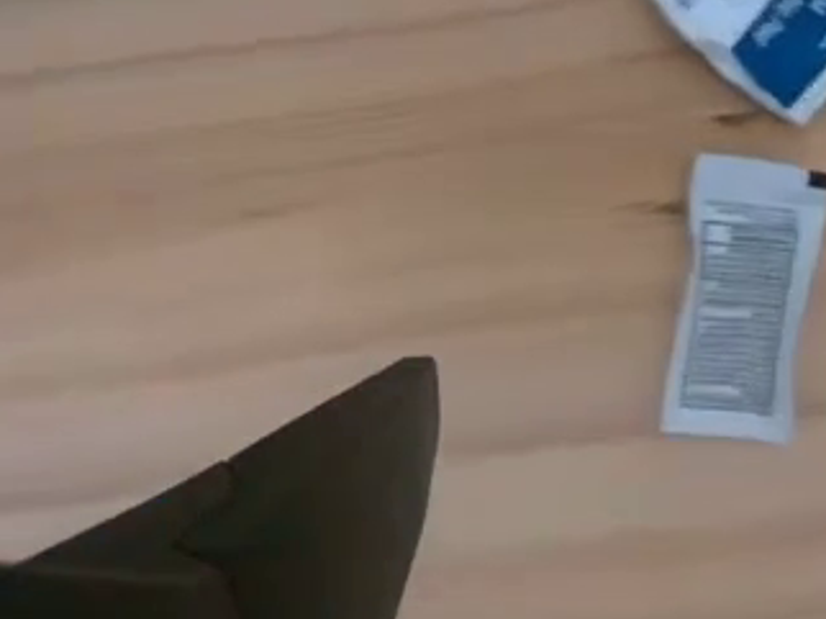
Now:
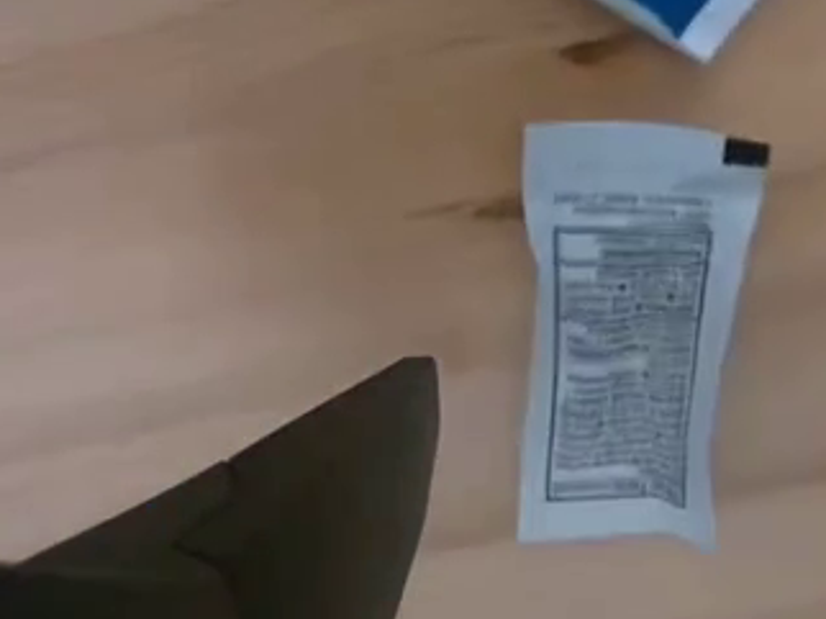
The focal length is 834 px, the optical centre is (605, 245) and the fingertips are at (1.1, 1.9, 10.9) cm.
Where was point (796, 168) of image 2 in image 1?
out of view
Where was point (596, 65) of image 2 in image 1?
[736, 127]
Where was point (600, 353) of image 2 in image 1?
[725, 303]
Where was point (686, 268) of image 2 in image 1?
[781, 252]
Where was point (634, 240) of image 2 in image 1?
[751, 231]
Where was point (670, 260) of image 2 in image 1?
[772, 246]
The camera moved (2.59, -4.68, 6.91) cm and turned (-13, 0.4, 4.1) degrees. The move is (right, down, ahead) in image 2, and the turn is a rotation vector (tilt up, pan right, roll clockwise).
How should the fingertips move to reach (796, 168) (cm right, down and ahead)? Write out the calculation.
Match in image 1: out of view, so can't triangulate
Depth: about 11.2 cm
Right of the camera = (x - centre x) * depth / focal length = (796 - 605) * 11.2 / 834 = 2.6 cm
Down from the camera = (y - centre y) * depth / focal length = (168 - 245) * 11.2 / 834 = -1.0 cm
Offset = (right, down, depth) - fingertips = (2.6, -1.0, 11.2) - (1.1, 1.9, 10.9) = (1.5, -2.9, 0.3) cm
If I closed now, would that point be between the fingertips? no
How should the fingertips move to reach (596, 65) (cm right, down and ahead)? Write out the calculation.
Match in image 1: (736, 127)
Lens distortion: small
With the camera's turn undone = (736, 127) rotated by (13, -0.4, -4.1) degrees = (722, -85)
Disparity in y = -85 - 65 = -150 px
Pixels from centre = -85 - 245 = -330 px
Depth = (focal length * move down - pixels from centre * move ahead) / disparity = (834 * (-4.68) - (-330) * 6.91) / (-150) = (-3903.12 - (-2280.3)) / (-150) = -1622.82 / (-150) = 10.8 cm
Right of the camera = (x - centre x) * depth / focal length = (596 - 605) * 10.8 / 834 = -0.1 cm
Down from the camera = (y - centre y) * depth / focal length = (65 - 245) * 10.8 / 834 = -2.3 cm
Offset = (right, down, depth) - fingertips = (-0.1, -2.3, 10.8) - (1.1, 1.9, 10.9) = (-1.2, -4.2, -0.1) cm
If I closed now, would that point be between the fingertips? no
